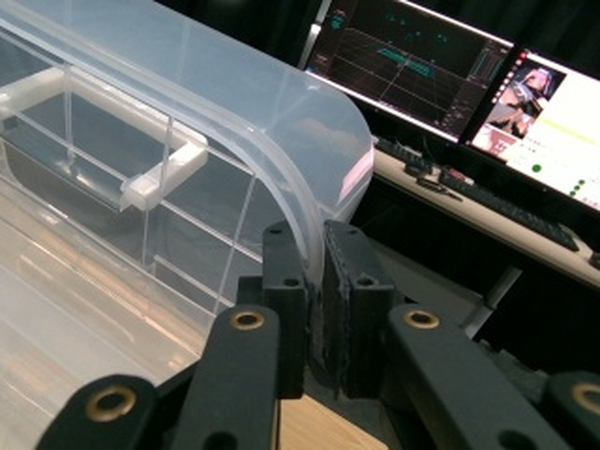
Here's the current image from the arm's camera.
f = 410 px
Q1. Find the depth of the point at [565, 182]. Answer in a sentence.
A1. From where the picture was taken, the point at [565, 182] is about 1.358 m away.

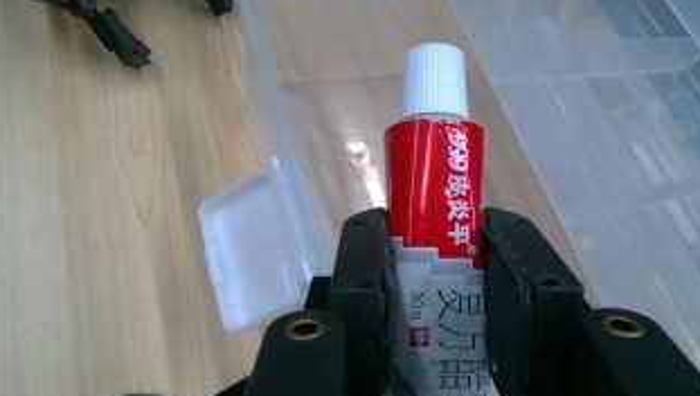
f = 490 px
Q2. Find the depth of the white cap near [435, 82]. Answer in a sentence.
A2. From where the picture was taken, the white cap near [435, 82] is about 0.100 m away.

